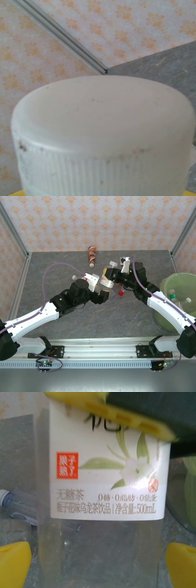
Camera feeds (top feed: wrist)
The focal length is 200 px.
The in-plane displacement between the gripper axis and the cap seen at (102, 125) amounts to 0.1 inches to the left and 1.9 inches up.
